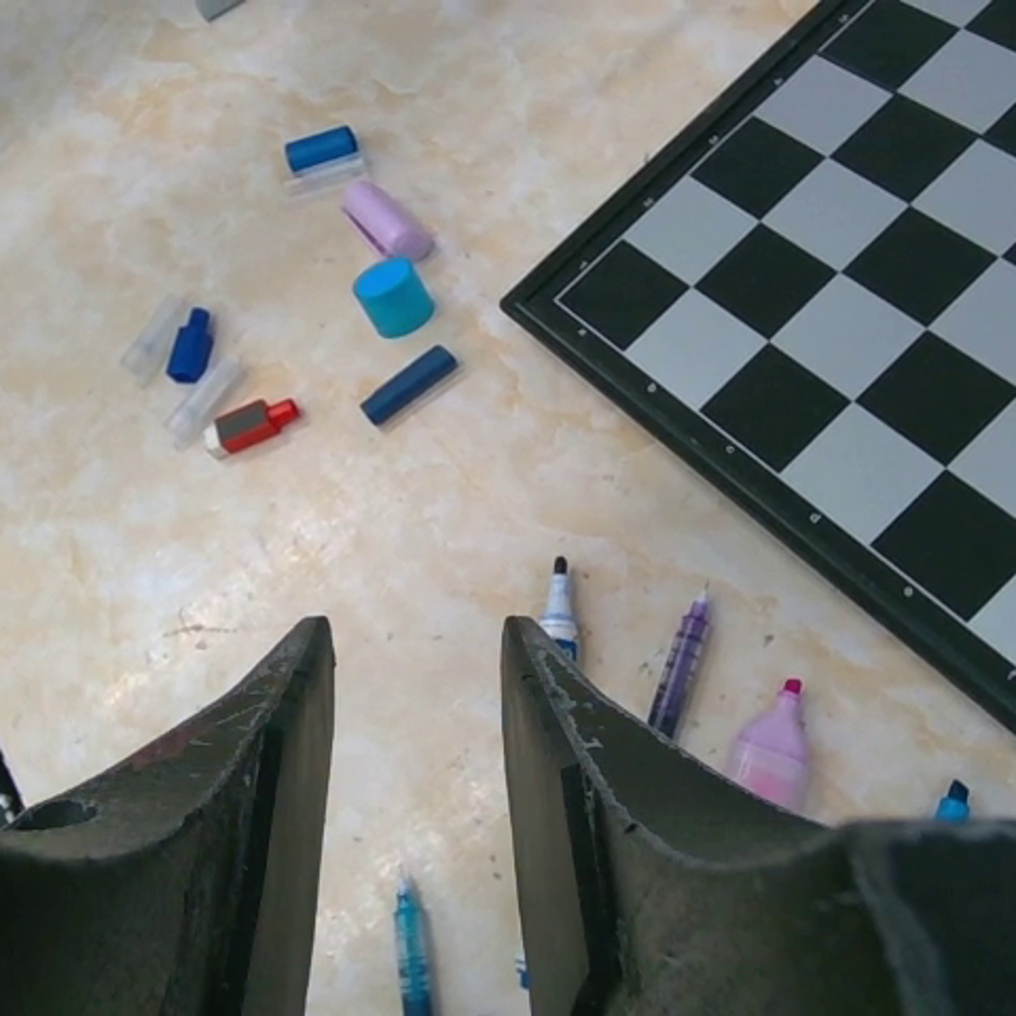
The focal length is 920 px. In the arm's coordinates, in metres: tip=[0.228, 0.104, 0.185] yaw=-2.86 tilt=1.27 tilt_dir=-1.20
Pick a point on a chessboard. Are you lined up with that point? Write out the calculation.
Chessboard: at (949, 295)
Spot straight below the gripper: (557, 771)
Error right in the picture ~ 0.142 m
Error up in the picture ~ 0.147 m
Picture right, in the arm's axes = (cos(yaw), sin(yaw)) = (cos(-2.86), sin(-2.86)) = (-0.961, -0.278)
Picture up, in the arm's axes = (-sin(yaw), cos(yaw)) = (0.278, -0.961)
Move = error right * picture right + error up * picture up = 0.142 * (-0.961, -0.278) + 0.147 * (0.278, -0.961) = (-0.096, -0.181) m
New position = tip + move = (0.228, 0.104) + (-0.096, -0.181) = (0.132, -0.077) m
Distance to move = sqrt((-0.096)**2 + (-0.181)**2) = 0.205 m
Lined up (within 0.02 m)? 0.205 >= 0.02, so no
